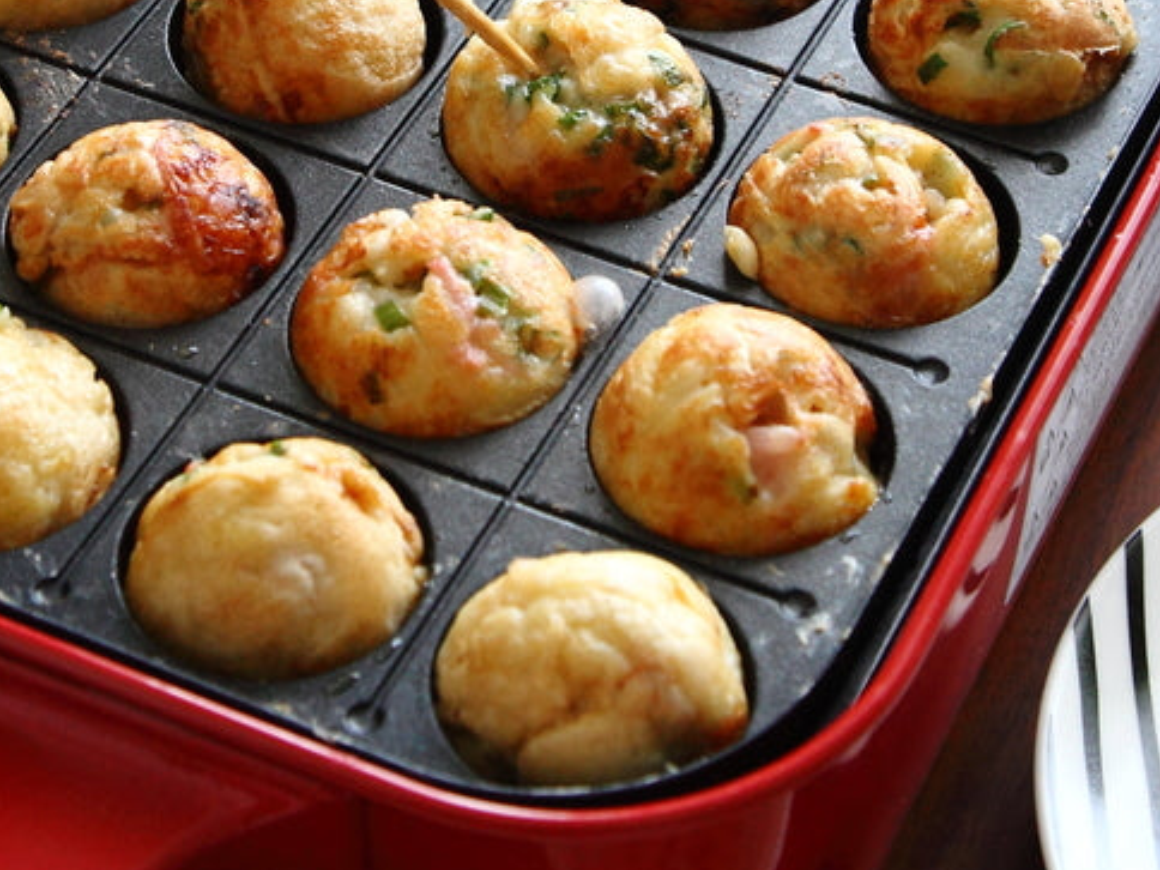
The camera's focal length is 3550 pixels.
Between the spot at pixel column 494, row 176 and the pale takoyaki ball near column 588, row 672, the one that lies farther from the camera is the spot at pixel column 494, row 176.
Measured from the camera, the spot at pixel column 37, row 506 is 0.51 m away.
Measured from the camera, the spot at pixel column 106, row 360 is 0.54 m away.
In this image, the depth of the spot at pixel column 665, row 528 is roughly 0.51 m.
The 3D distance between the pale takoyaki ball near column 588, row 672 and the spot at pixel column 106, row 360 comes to 0.10 m.
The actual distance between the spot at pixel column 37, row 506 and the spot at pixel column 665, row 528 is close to 0.09 m.
